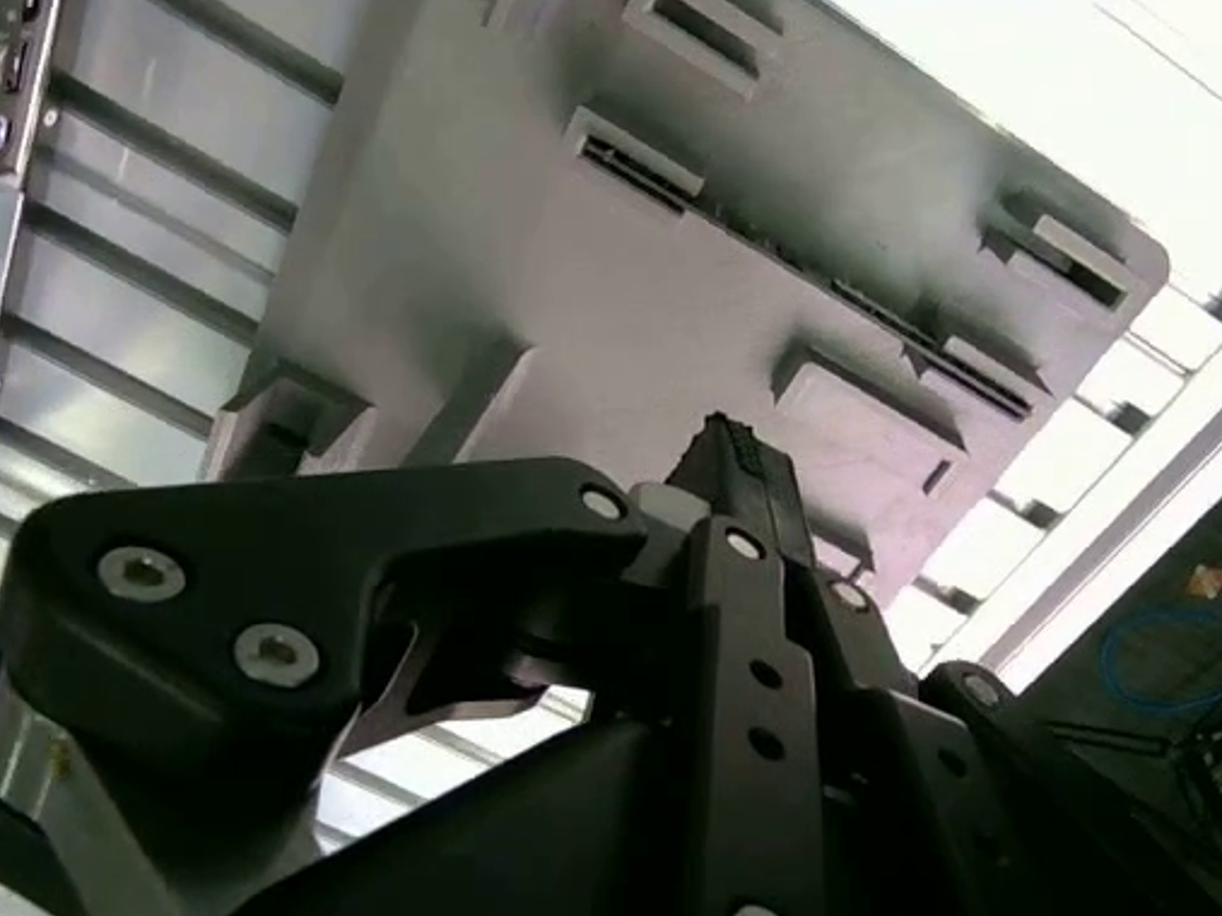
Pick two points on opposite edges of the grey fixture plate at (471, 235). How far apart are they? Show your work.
Physical size ≈ 22.4 cm
Opposite edges: (322, 154), (1097, 356)
Apparent size = √((1097 - 322)² + (356 - 154)²) = 801 px
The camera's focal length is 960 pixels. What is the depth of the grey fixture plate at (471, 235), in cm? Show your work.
Depth = focal length · physical size / apparent size = 960 · 22.4 / 801 = 26.8 cm
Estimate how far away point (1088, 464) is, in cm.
29.3
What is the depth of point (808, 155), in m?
0.250
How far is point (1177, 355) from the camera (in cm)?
27.4
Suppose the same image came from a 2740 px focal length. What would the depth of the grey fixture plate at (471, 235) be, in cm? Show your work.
Depth = focal length · physical size / apparent size = 2740 · 22.4 / 801 = 76.6 cm
